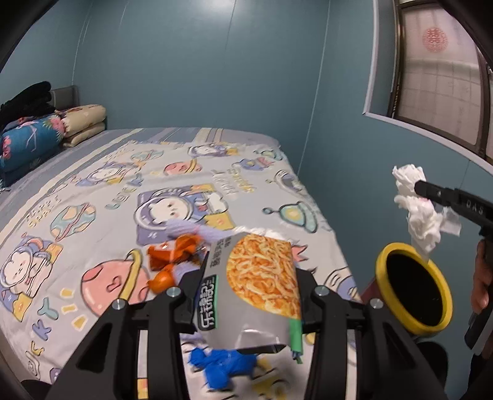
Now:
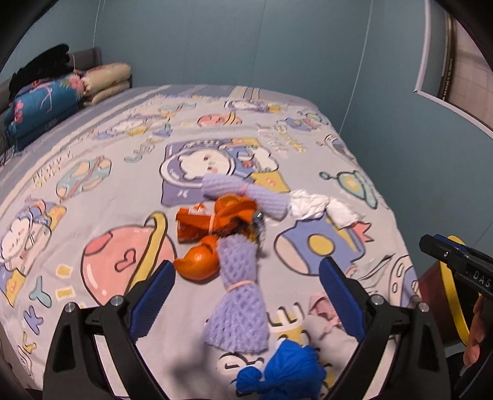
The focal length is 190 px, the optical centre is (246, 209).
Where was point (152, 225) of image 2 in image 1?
[131, 259]
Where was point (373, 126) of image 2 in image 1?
[329, 153]
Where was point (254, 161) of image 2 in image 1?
[208, 205]
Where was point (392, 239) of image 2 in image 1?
[329, 256]
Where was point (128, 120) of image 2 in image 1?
[105, 168]
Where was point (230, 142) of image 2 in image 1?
[189, 190]
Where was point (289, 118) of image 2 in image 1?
[245, 159]
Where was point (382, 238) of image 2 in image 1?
[317, 257]
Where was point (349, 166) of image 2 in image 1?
[294, 198]
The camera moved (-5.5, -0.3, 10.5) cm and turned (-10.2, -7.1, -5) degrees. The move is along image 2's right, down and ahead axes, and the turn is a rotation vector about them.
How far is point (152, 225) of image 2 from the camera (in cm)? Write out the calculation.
In image 1: (131, 259)
Lens distortion: too large to triangulate
Depth ~ 26.6 cm
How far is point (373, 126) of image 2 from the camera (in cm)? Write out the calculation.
In image 1: (329, 153)
Lens distortion: too large to triangulate
Depth ~ 93.5 cm
